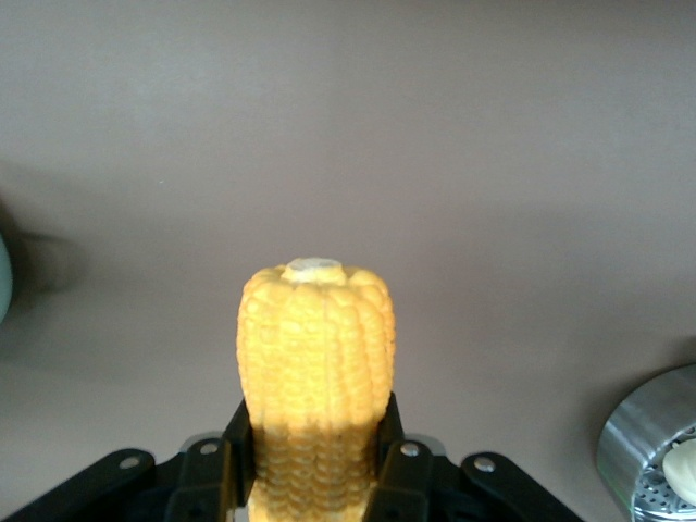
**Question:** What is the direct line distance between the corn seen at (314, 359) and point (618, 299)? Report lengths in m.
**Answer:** 0.471 meters

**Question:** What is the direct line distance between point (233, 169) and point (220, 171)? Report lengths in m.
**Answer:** 0.015 meters

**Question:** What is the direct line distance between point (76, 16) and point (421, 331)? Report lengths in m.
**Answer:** 0.490 meters

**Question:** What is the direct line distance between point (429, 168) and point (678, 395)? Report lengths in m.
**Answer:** 0.367 meters

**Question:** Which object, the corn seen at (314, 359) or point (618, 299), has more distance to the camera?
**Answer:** point (618, 299)

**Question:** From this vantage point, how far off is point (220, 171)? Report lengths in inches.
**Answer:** 17.9 inches

